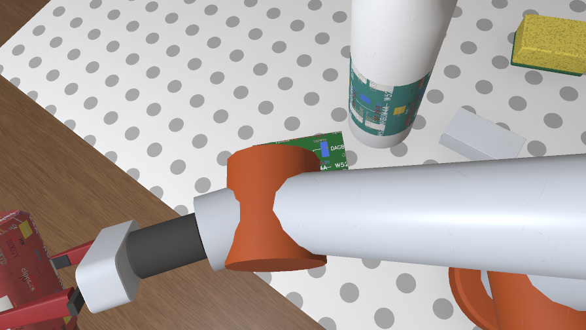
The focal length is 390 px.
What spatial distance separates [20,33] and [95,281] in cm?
58.8

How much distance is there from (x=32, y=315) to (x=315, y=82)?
1.426ft

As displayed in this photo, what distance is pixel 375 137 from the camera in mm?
505

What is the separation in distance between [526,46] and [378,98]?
254 mm

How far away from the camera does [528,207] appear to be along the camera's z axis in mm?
220

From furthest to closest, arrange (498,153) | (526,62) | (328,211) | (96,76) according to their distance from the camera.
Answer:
(96,76) → (526,62) → (498,153) → (328,211)

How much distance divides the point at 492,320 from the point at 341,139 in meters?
0.262

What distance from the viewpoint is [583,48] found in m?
0.508

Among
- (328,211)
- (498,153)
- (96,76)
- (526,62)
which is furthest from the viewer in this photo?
(96,76)

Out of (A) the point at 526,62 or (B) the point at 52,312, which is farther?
(A) the point at 526,62

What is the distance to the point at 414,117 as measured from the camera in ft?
1.595

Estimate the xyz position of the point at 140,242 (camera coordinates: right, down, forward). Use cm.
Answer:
(-13.6, 6.9, 35.2)

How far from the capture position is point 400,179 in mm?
280

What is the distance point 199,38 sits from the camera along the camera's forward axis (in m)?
0.638

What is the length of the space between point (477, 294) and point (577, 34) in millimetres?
368

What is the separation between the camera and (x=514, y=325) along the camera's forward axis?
0.338 metres

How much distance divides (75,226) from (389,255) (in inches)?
59.05

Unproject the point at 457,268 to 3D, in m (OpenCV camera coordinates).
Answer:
(0.182, 0.115, 0.436)

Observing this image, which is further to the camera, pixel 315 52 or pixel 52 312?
pixel 315 52

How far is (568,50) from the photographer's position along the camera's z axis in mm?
509

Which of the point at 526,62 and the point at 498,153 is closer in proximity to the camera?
the point at 498,153

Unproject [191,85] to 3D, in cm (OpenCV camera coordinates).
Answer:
(-15.7, -12.2, 60.7)

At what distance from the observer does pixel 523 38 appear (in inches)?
20.63
